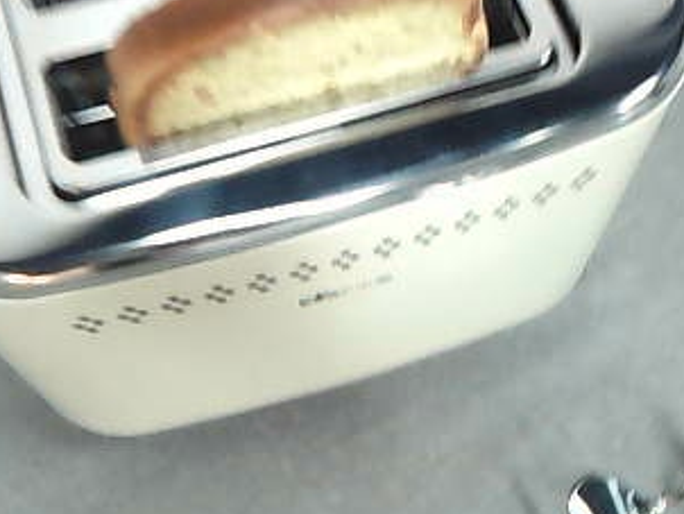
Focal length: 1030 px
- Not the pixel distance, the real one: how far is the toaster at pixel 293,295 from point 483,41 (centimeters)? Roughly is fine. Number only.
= 10
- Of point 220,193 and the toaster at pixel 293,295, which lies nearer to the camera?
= point 220,193
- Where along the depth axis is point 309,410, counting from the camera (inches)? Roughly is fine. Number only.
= 18
